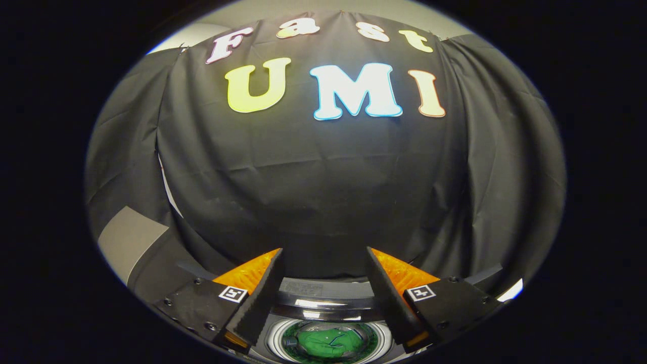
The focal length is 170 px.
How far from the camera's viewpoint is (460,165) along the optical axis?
613mm

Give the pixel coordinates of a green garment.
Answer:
(328, 343)

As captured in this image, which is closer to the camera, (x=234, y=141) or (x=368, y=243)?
(x=234, y=141)

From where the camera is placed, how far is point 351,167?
26.66 inches

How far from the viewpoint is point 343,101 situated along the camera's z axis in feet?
1.914

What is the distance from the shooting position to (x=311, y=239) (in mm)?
806

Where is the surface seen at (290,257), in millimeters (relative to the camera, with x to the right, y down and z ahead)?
(-212, 446, 860)

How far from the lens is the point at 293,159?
67.1 centimetres

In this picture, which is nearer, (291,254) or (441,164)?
(441,164)

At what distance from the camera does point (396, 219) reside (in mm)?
777

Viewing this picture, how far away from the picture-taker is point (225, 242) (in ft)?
2.724

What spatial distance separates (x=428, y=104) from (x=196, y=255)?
174.7 cm

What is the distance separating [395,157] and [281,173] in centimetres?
49.8

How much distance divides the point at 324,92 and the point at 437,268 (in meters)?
1.245

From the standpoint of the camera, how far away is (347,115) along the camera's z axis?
0.604 meters

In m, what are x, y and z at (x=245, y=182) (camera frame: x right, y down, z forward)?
(-0.384, -0.034, 0.704)

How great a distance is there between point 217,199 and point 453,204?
1279 mm

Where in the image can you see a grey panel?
(126, 240)
